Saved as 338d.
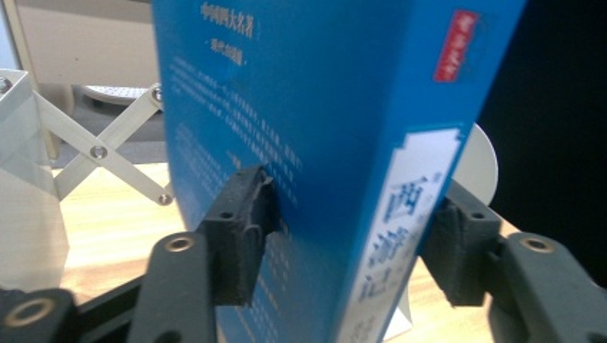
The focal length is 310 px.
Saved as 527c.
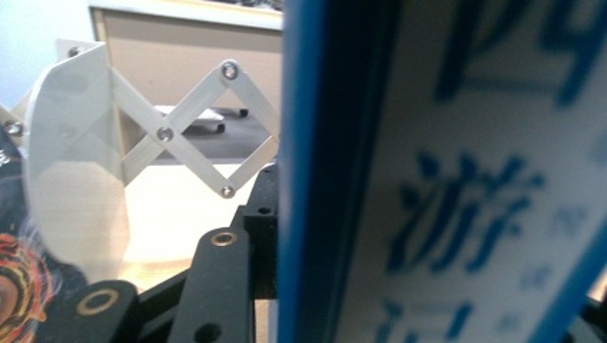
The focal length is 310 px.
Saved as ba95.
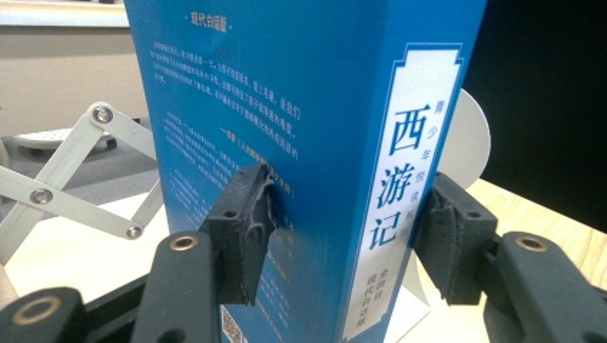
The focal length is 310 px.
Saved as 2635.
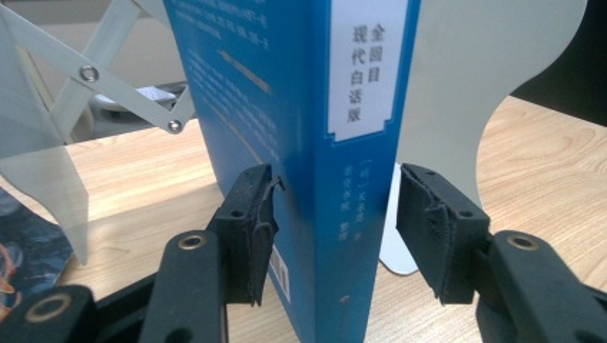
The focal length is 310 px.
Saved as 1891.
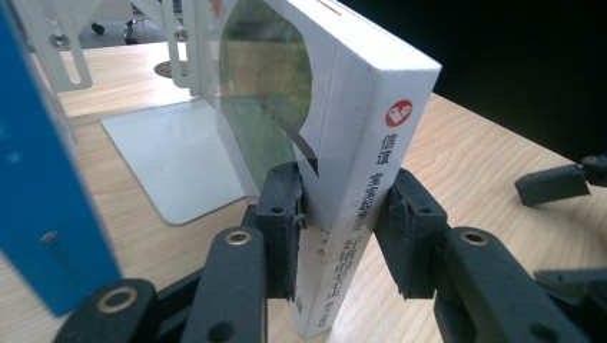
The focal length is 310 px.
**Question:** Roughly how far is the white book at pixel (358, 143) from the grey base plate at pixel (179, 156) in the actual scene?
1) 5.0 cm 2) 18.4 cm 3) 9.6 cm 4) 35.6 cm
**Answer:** 2

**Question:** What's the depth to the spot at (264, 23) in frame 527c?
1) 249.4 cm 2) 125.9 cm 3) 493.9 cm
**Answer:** 2

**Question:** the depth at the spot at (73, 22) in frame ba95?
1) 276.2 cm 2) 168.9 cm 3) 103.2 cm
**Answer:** 3

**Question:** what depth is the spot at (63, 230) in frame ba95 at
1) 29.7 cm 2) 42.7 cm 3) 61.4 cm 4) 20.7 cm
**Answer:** 1

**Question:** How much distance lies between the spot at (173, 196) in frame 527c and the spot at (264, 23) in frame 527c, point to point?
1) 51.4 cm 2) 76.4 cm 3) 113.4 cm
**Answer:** 3

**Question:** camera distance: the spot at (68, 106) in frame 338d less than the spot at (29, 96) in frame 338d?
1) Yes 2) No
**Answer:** 2

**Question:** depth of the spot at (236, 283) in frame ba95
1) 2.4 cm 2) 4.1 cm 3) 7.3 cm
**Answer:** 3

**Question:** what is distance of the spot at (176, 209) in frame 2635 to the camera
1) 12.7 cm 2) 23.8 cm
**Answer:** 2

